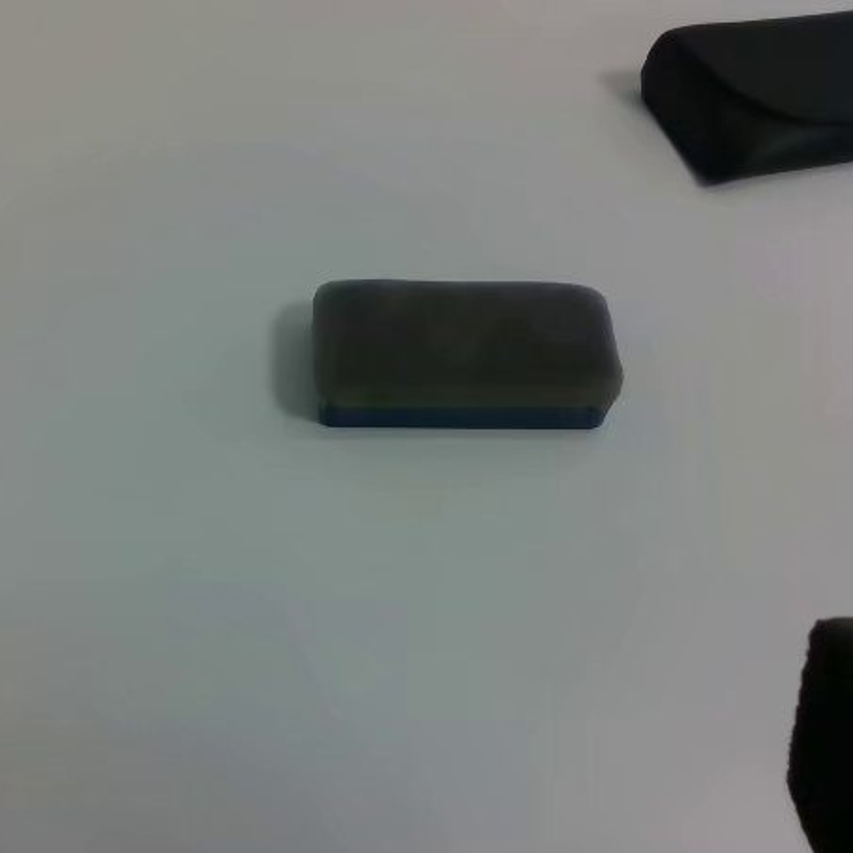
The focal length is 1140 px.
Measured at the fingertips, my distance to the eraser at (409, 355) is 0.30m.
